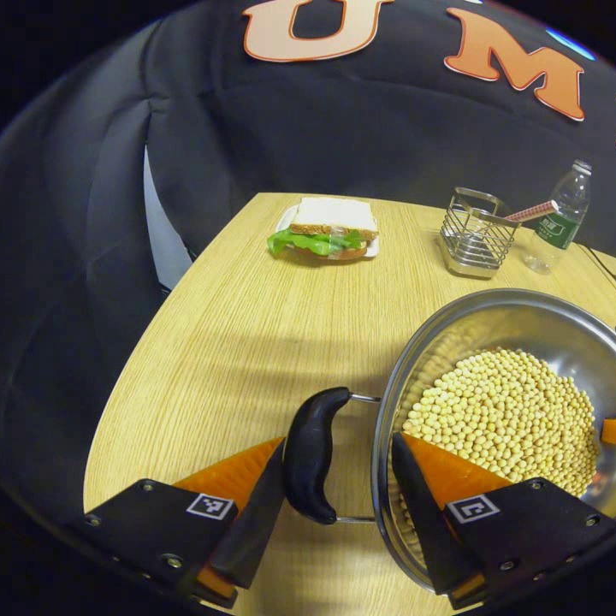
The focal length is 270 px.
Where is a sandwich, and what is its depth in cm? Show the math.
Location: (330, 232)
Edge pixels: (289, 225), (377, 232)
Apparent size = √((377 − 289)² + (232 − 225)²) = 88 px
True size ≈ 10.0 cm
Distance from the camera = focal length × true size / apparent size = 270 × 10.0 / 88 = 30.7 cm
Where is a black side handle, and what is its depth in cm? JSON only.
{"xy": [308, 493], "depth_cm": 9.8}
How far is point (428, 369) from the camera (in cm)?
17.9
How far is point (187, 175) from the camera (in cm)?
44.9
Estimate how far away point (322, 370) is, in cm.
21.0
